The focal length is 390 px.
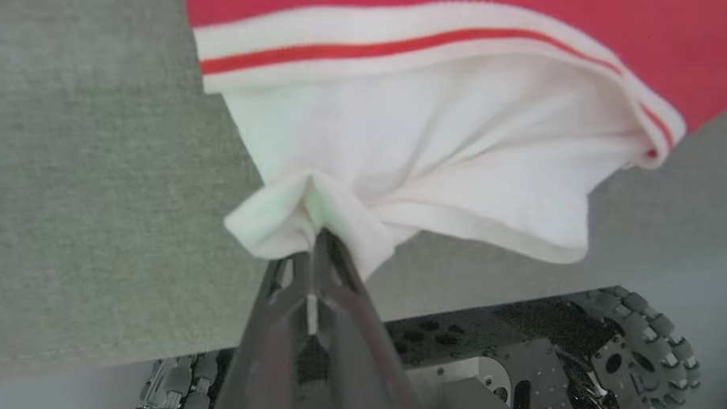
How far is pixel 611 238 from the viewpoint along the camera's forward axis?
0.171 metres

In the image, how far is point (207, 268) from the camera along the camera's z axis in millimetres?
128

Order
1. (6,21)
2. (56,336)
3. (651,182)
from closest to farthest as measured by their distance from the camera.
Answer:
(6,21), (56,336), (651,182)

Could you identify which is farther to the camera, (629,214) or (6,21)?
(629,214)

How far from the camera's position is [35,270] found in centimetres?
11.2

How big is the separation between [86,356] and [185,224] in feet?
0.204

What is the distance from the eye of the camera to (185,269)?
4.95 inches

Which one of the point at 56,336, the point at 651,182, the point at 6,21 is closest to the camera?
the point at 6,21

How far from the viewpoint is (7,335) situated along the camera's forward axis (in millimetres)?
117

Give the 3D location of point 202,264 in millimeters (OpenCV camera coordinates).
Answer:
(-53, 20, 127)

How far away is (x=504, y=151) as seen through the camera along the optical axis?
0.140 m

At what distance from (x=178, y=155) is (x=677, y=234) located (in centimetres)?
20.0

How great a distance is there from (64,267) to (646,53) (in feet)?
0.673

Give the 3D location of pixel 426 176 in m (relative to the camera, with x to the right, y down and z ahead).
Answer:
(0.020, -0.010, 0.133)

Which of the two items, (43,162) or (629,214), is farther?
(629,214)

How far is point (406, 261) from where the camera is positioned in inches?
6.00

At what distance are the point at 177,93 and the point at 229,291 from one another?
6.9cm

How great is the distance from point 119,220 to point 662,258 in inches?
8.46

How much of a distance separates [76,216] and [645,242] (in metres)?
0.214

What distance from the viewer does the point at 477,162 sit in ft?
0.452

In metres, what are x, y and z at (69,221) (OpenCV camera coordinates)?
(-0.089, 0.006, 0.110)

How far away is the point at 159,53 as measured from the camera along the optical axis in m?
0.099

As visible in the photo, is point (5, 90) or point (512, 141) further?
point (512, 141)
